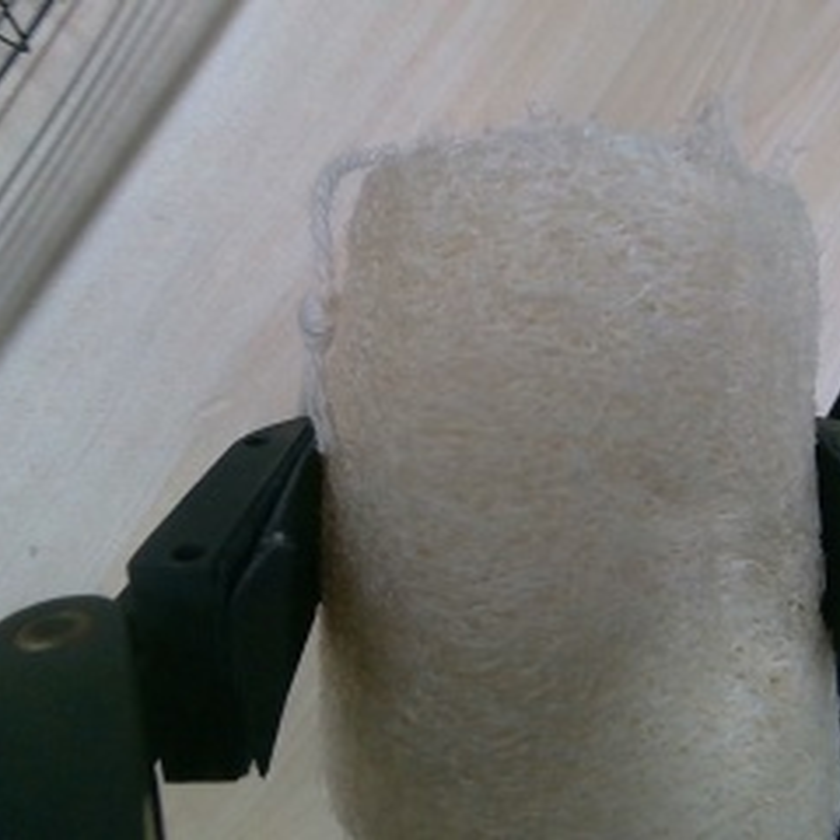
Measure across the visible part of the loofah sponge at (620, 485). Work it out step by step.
Actual span ~ 5.5 cm
Edges: (326, 496), (812, 478)
Span in the image = sqrt((812 - 326)**2 + (496 - 478)**2) = 486 px
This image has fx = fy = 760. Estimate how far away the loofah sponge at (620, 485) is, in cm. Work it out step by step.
Depth = focal length * actual span / span in the image = 760 * 5.5 / 486 = 8.6 cm
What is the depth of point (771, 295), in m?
0.08
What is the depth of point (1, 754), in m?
0.05
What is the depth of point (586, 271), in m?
0.08
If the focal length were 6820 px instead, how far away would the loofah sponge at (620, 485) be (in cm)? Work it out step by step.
Depth = focal length * actual span / span in the image = 6820 * 5.5 / 486 = 77.2 cm
